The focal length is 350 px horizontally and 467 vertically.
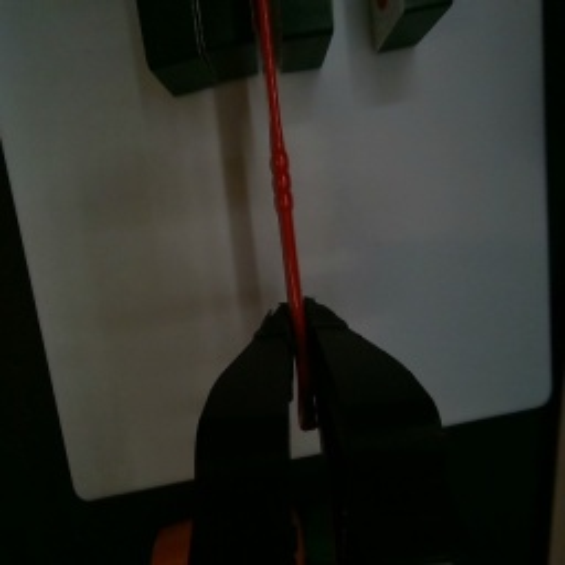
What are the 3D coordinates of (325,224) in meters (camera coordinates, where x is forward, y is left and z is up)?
(0.189, -0.022, 0.024)

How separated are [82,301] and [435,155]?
202 mm

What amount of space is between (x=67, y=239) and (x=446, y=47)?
0.711 feet

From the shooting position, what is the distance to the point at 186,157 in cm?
18.1

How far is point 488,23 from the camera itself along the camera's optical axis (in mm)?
182

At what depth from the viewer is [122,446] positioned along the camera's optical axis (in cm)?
19.7

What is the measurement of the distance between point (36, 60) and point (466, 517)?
312mm

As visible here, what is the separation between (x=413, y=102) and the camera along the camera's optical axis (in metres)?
0.18

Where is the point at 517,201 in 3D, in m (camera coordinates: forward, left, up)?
(0.193, -0.132, 0.034)

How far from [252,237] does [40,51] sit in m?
0.13

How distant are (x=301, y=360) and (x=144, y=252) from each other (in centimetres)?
11.2

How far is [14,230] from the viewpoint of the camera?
0.18 meters

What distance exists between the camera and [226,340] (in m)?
0.19

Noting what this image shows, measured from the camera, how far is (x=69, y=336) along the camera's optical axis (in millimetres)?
189

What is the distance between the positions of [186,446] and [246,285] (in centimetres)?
7.9

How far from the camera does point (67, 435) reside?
0.20m

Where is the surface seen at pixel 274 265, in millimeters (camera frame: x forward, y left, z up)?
(189, 5, 7)

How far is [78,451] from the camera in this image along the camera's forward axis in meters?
0.20
